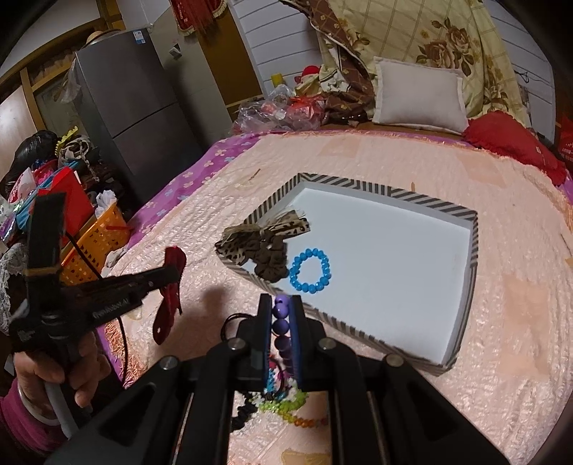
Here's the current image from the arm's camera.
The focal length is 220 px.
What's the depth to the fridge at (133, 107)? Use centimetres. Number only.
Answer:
92.1
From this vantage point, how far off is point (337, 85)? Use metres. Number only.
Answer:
0.753
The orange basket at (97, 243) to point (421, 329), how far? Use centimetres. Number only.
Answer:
71.7
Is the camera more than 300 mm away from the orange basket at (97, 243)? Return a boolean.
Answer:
true
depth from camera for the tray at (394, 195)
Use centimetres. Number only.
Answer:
30.3
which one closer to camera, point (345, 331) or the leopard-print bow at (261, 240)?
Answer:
point (345, 331)
